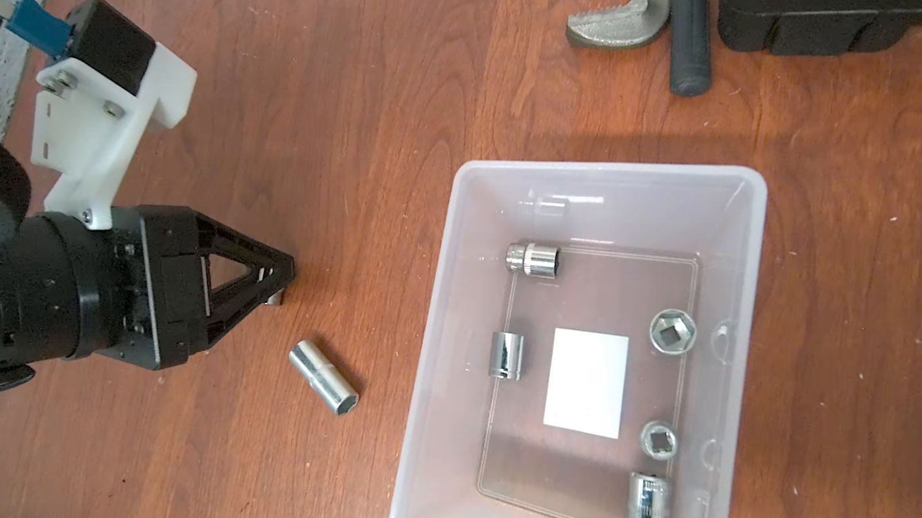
Q1. Looking through the camera, how would the white square seen at (590, 355) have to move, left/right, up/down and forward/back, to end up at the small socket seen at (532, 258)?
1) 28 millimetres to the right, 45 millimetres down and 3 millimetres forward
2) 28 millimetres to the right, 45 millimetres up and 3 millimetres forward
3) 28 millimetres to the left, 45 millimetres up and 3 millimetres forward
4) 28 millimetres to the left, 45 millimetres down and 3 millimetres forward
A1. 3) 28 millimetres to the left, 45 millimetres up and 3 millimetres forward

Q2. Is the white square less wide than 80 millimetres?
1) No
2) Yes
A2. 2) Yes

